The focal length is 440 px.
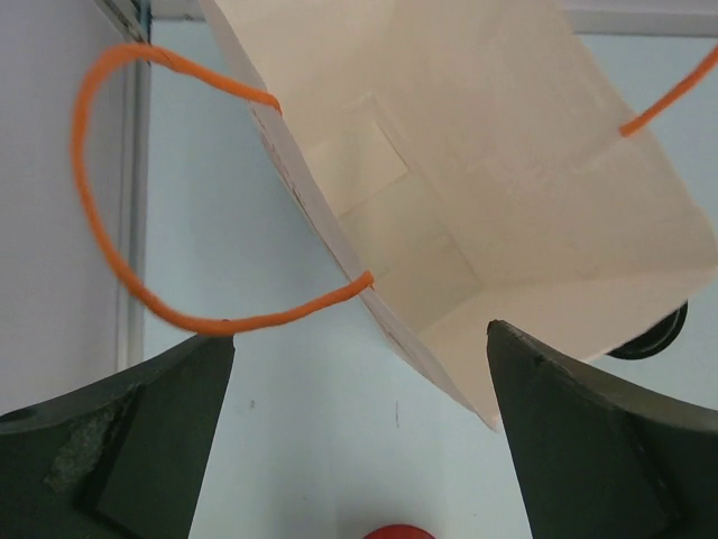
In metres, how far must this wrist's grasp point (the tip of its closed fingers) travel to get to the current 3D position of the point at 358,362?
0.280

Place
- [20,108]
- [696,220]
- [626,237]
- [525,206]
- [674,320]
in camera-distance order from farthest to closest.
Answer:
[674,320]
[20,108]
[525,206]
[626,237]
[696,220]

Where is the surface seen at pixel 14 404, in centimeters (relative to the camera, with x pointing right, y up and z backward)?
(-24.7, -9.3, -30.8)

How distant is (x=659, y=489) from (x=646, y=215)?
16.1 cm

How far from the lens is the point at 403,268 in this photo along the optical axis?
426mm

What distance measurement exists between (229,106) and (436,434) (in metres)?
0.376

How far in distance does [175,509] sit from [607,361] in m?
0.441

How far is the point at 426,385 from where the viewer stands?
42.4cm

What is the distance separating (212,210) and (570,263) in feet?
1.037

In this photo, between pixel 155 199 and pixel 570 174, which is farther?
pixel 155 199

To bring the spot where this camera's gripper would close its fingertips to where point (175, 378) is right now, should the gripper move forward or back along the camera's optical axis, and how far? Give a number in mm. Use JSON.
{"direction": "back", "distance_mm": 47}

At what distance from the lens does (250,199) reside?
0.422 metres

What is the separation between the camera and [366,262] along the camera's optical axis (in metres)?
0.425

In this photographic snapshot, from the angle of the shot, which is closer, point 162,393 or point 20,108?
point 162,393

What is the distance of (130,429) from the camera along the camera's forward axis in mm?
83

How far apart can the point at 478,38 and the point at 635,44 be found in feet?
1.084

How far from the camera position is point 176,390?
10.3 cm

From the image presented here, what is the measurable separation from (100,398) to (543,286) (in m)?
0.286

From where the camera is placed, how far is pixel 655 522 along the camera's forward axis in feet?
0.221

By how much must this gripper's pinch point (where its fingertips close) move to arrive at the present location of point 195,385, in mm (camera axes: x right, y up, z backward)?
(-42, -12, 35)

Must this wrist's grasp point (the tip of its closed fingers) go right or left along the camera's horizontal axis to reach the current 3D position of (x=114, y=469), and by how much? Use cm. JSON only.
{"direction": "left", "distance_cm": 4.3}

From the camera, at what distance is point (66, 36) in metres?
0.359

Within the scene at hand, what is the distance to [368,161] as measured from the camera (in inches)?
16.87

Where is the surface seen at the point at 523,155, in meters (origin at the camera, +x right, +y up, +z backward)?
(0.091, 0.067, -0.248)

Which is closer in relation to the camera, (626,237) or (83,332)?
(626,237)

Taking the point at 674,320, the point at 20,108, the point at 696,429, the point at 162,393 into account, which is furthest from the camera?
the point at 674,320

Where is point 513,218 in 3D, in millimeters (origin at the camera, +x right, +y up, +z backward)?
(103, 38, -301)
